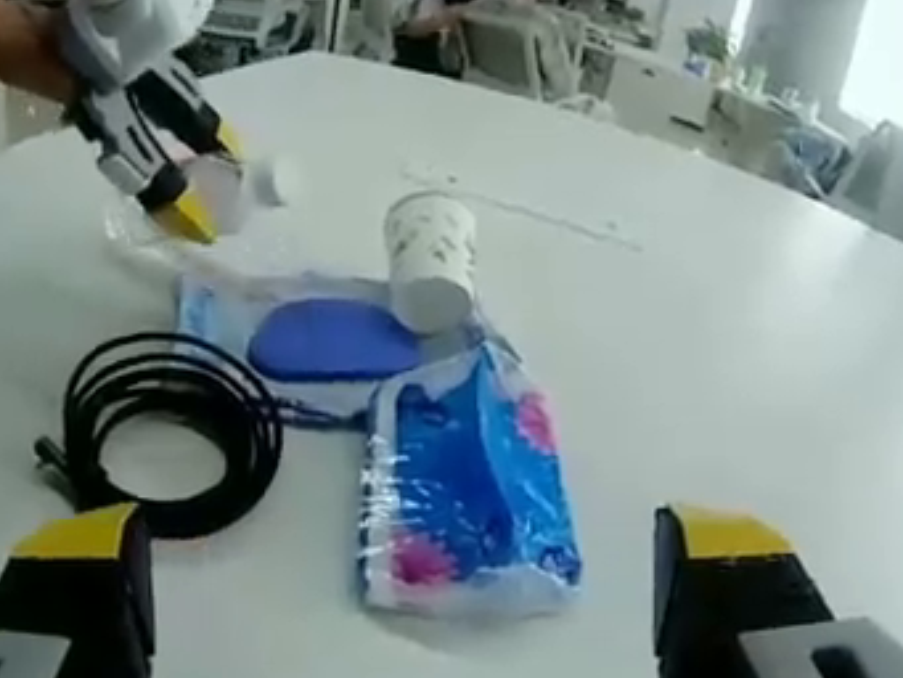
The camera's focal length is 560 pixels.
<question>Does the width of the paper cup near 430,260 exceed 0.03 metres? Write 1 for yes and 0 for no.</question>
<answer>1</answer>
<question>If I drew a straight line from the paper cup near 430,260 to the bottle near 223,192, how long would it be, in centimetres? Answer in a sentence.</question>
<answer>As the crow flies, the paper cup near 430,260 to the bottle near 223,192 is 14.4 centimetres.</answer>
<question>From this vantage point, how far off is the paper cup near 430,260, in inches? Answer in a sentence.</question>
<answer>Seen from the camera, the paper cup near 430,260 lies at a depth of 14.0 inches.</answer>
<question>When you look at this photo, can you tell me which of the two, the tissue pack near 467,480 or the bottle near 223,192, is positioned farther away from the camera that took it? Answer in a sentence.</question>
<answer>When the tissue pack near 467,480 and the bottle near 223,192 are compared by camera distance, the farther is the bottle.</answer>
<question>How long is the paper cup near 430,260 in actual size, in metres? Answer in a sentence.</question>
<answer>Along its longest axis, the paper cup near 430,260 measures 0.102 metres.</answer>
